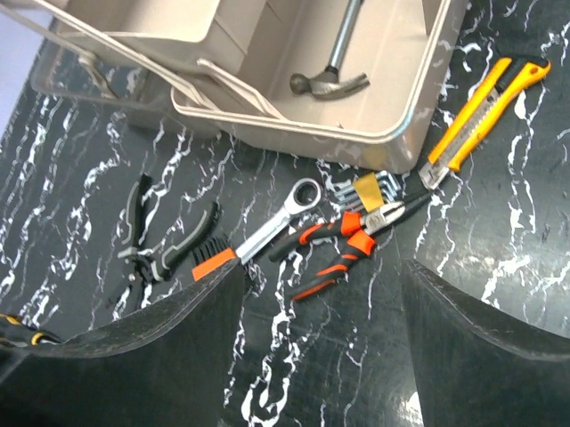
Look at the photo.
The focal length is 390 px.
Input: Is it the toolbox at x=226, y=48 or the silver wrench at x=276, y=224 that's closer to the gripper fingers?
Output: Go with the toolbox.
